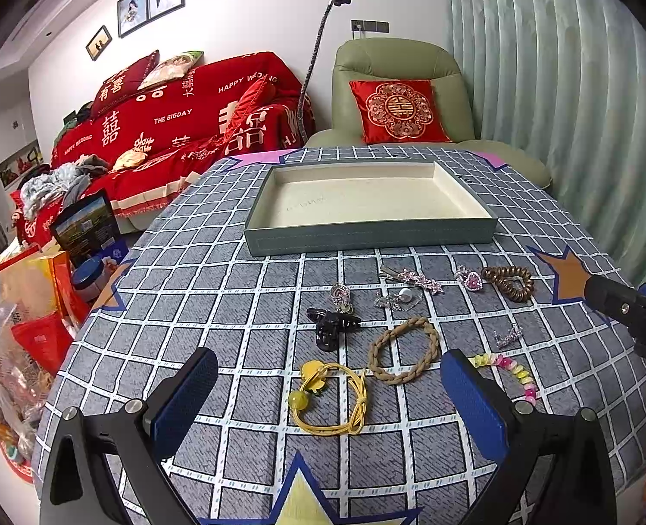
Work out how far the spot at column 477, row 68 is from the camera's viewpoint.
1012 millimetres
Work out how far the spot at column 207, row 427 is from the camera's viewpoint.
144 millimetres
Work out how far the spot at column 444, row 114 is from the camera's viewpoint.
1085 millimetres
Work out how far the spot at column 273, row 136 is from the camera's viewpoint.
934 millimetres
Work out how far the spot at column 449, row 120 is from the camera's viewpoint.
1095 millimetres
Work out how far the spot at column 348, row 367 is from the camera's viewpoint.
179 millimetres
